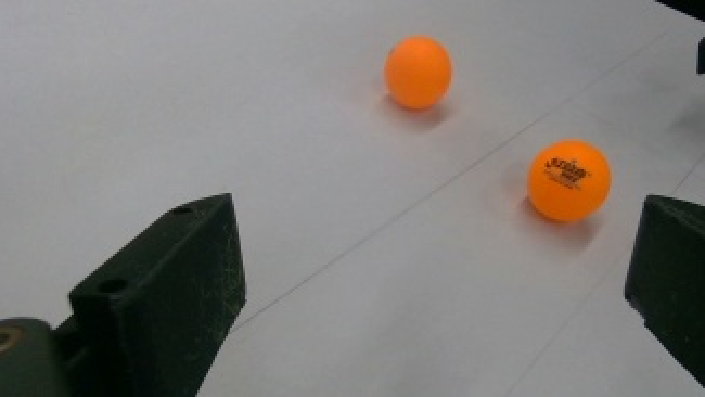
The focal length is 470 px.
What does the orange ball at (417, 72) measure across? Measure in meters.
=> 0.039 meters
